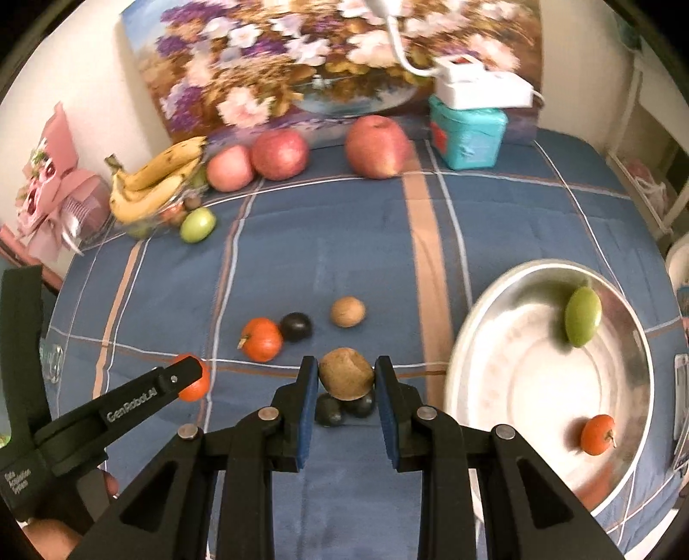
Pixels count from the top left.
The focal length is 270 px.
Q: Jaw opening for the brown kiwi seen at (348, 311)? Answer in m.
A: Probably around 0.028 meters.
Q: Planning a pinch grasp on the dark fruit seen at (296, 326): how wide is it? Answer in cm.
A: roughly 2.7 centimeters
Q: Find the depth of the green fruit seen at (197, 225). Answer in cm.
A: Close to 28.4 centimeters.
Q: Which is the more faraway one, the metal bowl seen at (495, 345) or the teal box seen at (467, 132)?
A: I think the teal box.
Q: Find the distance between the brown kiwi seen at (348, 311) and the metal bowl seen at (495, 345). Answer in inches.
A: 4.9 inches
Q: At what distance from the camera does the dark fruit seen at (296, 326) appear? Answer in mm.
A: It's roughly 208 millimeters from the lens.
